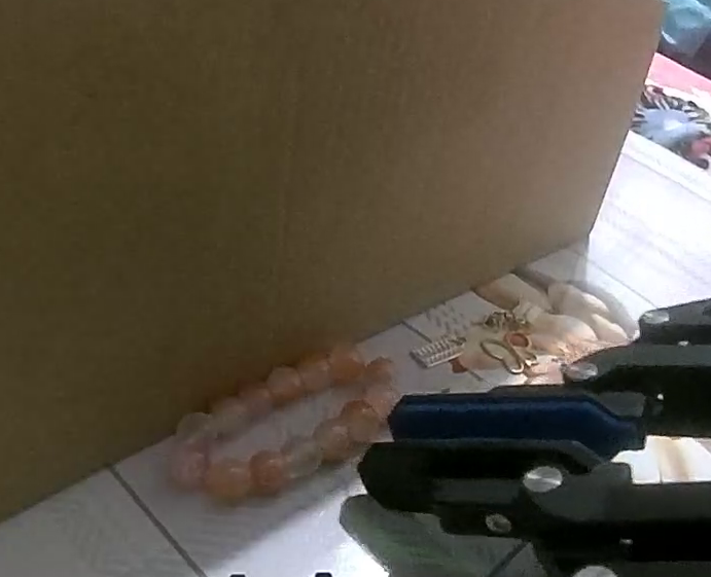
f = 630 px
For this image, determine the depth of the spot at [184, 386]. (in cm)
Roughly 14.2 centimeters

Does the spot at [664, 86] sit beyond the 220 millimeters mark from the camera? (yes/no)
Yes

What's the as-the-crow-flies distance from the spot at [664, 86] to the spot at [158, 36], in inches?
Roughly 17.1 inches

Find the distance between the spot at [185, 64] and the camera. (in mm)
Roughly 97 millimeters

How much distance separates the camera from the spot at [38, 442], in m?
Roughly 0.118 meters

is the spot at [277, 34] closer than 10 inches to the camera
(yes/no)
Yes

